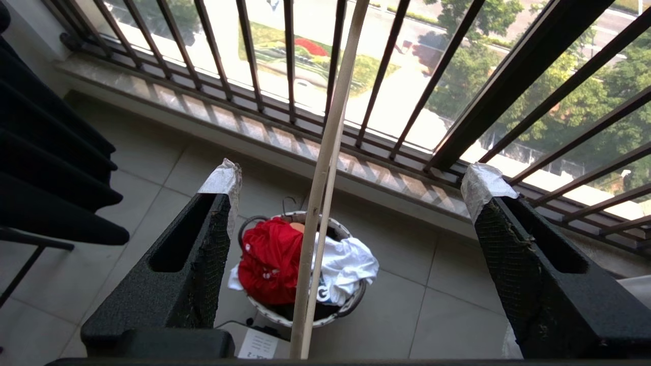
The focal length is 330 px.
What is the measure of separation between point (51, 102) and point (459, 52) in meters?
0.908

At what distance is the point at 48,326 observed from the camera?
47.06 inches

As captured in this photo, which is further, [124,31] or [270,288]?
[124,31]

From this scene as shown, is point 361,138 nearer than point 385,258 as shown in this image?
Yes

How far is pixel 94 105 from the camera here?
4.913 feet

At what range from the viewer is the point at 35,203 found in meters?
0.600

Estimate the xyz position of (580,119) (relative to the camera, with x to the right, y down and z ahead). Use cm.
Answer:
(58.5, -14.3, 76.1)

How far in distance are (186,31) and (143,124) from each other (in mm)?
655

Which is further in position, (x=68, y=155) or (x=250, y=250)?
(x=250, y=250)

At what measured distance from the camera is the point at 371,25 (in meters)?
0.740

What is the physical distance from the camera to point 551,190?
1.082 m

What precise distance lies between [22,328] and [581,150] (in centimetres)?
188.6

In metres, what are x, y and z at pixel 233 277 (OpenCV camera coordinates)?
(-0.275, 0.280, 0.971)

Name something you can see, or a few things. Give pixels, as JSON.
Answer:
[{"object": "hanger", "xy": [325, 152]}]

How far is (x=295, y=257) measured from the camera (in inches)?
36.62

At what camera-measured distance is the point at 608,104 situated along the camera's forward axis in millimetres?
700

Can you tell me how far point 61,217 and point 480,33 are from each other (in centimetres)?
92.2

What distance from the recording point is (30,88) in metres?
0.675
